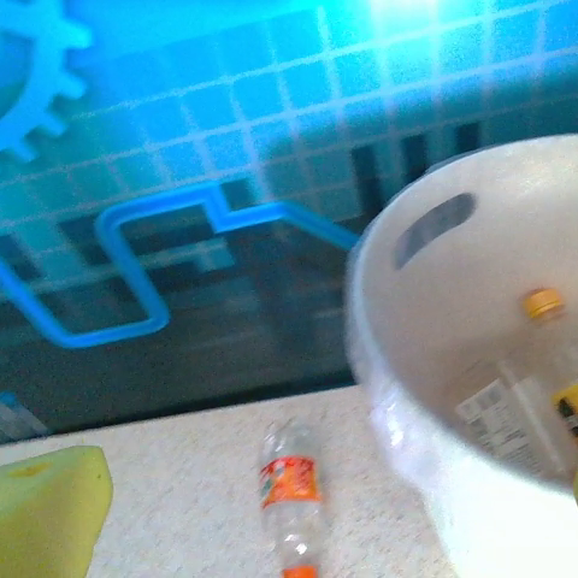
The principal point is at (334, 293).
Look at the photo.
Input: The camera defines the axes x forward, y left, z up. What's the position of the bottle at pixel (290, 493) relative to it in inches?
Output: (17.3, 1.6, -7.3)
